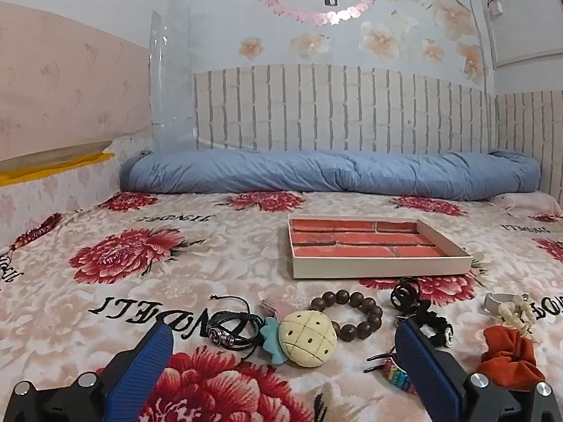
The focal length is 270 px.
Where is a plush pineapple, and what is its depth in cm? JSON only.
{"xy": [305, 337], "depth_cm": 24.0}
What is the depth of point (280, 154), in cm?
107.9
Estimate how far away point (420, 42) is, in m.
1.059
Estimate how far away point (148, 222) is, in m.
0.710
